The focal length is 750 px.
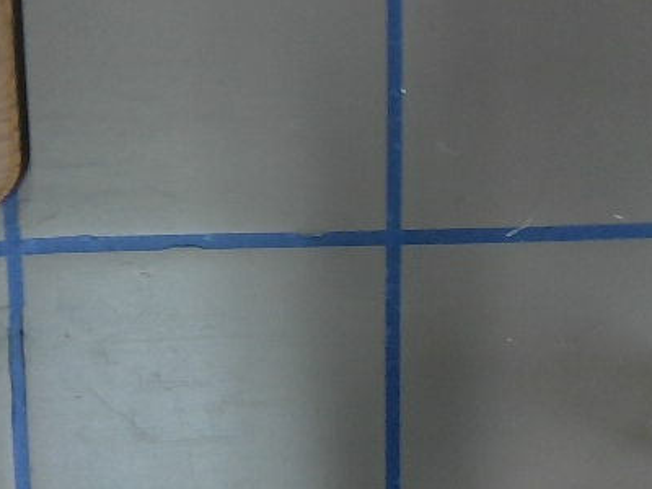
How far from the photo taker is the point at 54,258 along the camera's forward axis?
1.530ft

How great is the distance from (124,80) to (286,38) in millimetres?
104

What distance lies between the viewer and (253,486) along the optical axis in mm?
487

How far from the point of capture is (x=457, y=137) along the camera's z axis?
0.48m

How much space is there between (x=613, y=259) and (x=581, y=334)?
0.05m

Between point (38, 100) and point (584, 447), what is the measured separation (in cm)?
41.7

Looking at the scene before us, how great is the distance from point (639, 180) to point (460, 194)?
0.379 feet

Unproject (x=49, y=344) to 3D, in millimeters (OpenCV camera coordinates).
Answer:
(-176, 64, 469)

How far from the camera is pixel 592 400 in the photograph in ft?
1.66

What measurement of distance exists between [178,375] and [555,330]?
24.6cm

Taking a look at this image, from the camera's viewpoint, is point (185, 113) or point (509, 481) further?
point (509, 481)

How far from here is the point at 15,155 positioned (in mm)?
452

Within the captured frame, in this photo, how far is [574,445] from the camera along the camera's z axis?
0.51 meters

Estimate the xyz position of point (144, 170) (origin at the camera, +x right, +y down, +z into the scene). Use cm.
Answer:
(-11.4, -4.7, 46.8)

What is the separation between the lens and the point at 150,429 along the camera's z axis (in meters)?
0.48

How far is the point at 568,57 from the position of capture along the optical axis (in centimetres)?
48.9

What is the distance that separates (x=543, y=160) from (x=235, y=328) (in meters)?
0.22

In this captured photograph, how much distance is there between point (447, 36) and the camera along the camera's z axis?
1.578 feet

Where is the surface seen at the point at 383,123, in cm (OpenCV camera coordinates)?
(3.6, -7.6, 48.1)
